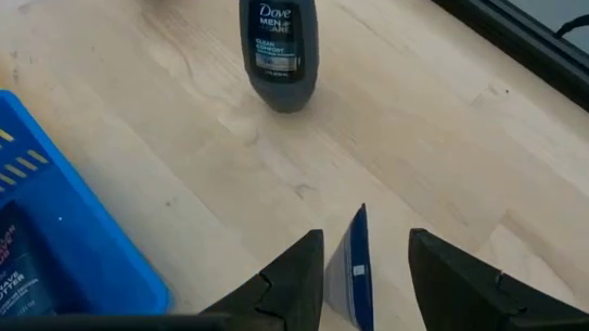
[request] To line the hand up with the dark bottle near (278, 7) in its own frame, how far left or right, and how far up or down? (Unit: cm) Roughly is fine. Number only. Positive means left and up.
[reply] 4, 8
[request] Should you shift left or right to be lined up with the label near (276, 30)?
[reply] left
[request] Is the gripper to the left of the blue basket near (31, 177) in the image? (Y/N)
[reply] N
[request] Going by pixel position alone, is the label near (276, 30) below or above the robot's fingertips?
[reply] above
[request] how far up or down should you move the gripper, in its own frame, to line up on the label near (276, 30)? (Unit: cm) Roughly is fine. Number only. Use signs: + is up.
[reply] 7
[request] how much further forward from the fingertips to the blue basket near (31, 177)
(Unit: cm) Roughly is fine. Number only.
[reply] 11
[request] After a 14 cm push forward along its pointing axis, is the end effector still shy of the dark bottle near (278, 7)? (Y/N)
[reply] N
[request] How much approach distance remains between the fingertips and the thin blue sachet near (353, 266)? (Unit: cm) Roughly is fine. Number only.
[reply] 1
